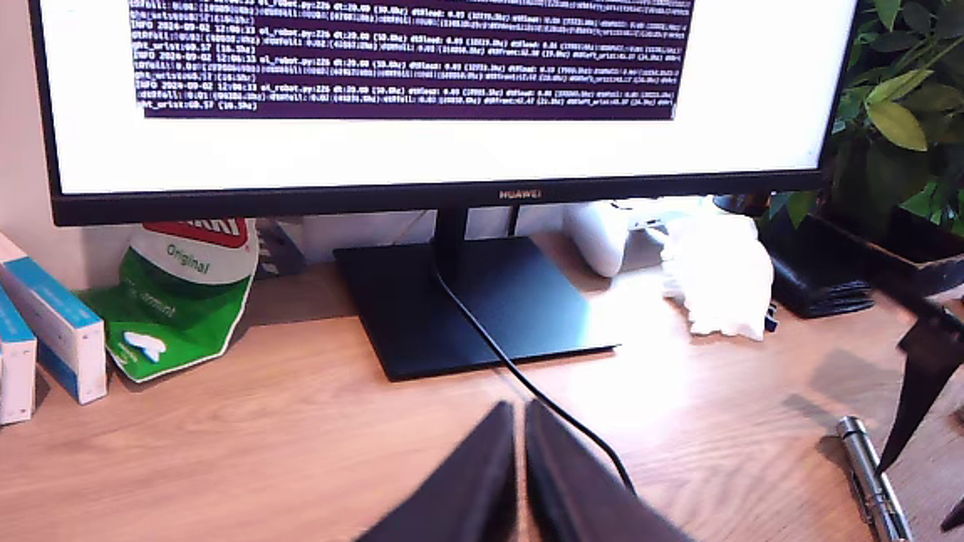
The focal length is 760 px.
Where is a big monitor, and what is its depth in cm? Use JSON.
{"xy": [282, 29], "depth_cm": 40.9}
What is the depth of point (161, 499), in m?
0.401
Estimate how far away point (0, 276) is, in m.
0.493
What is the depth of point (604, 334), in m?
0.588
